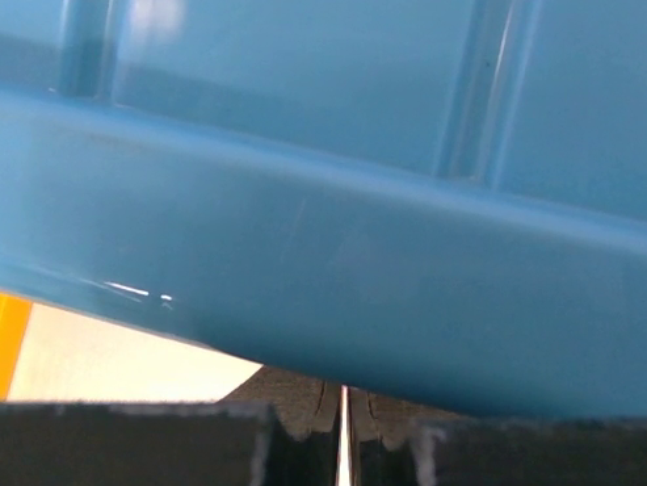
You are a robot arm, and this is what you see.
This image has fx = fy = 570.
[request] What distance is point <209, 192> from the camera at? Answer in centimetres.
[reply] 8.5 cm
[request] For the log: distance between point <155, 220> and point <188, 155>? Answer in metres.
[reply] 0.011 m
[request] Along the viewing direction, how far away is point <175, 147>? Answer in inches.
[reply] 3.4 in
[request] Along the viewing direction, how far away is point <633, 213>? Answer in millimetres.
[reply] 89 mm
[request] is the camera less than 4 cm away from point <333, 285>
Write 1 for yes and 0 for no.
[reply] 0
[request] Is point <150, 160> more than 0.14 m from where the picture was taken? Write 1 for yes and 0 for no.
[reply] 0
